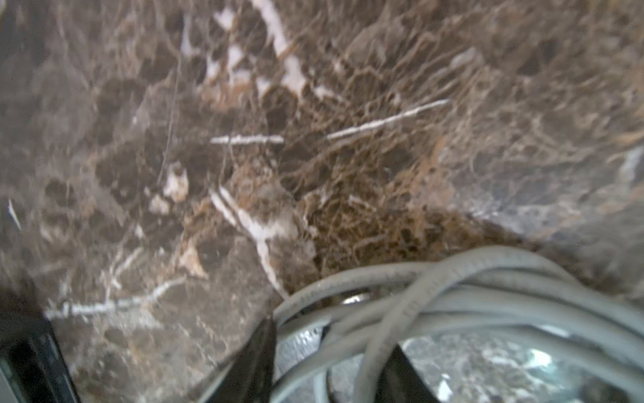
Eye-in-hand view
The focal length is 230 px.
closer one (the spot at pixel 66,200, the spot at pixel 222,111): the spot at pixel 222,111
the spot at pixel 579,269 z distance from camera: 7.6 centimeters
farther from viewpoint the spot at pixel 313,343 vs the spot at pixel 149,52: the spot at pixel 313,343
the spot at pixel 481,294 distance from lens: 7.3 centimeters
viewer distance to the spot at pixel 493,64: 6.6 centimeters
